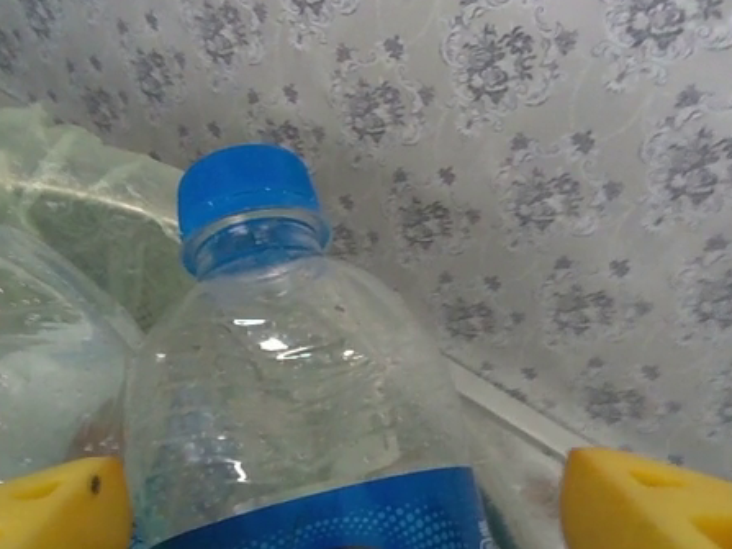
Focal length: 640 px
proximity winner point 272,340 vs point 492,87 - Point 272,340.
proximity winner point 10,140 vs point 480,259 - Point 10,140.
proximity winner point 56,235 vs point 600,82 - Point 56,235.
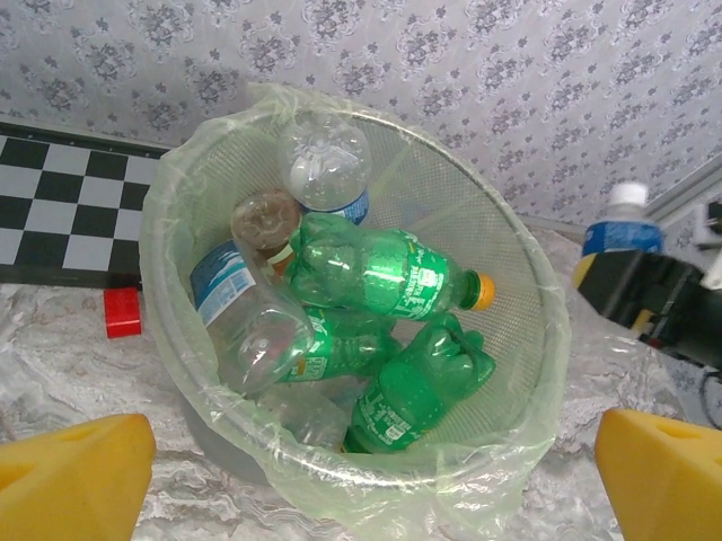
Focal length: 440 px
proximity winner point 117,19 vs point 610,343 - Point 117,19.
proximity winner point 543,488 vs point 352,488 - Point 352,488.
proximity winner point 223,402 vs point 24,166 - Point 223,402.
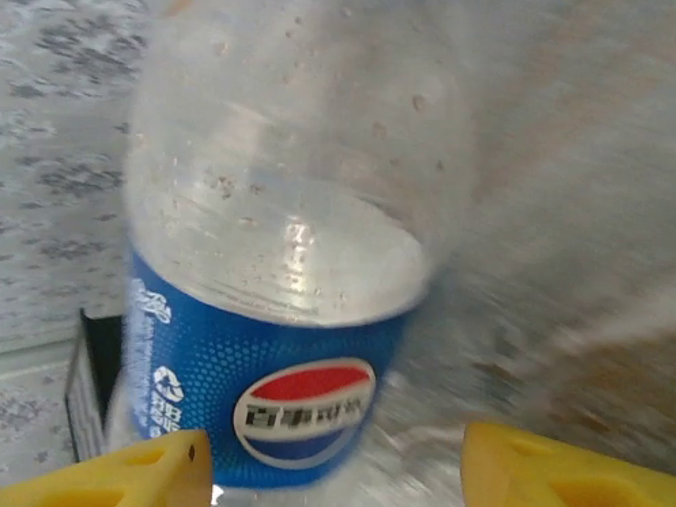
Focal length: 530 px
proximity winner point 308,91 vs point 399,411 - Point 308,91.
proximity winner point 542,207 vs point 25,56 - Point 542,207.
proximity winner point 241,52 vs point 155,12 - Point 241,52.
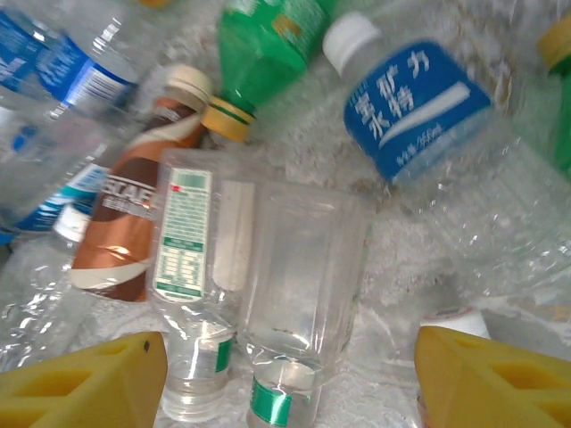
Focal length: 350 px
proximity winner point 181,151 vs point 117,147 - Point 181,151.
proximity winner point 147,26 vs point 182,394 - Point 182,394.
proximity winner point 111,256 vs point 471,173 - Point 471,173.
